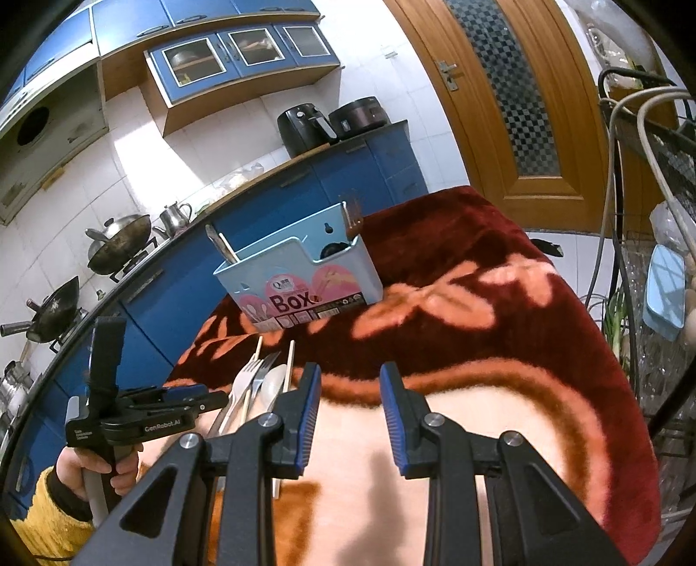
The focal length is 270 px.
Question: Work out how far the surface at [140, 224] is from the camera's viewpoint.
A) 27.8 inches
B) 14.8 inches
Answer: A) 27.8 inches

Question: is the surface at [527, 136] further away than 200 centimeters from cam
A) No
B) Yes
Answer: A) No

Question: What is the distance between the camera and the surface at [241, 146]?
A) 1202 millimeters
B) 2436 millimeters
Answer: A) 1202 millimeters

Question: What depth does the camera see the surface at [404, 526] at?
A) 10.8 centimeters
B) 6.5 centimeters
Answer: A) 10.8 centimeters

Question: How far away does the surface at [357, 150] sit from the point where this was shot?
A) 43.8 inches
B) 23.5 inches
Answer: A) 43.8 inches

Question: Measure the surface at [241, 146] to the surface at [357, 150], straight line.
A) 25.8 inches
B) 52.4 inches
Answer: A) 25.8 inches

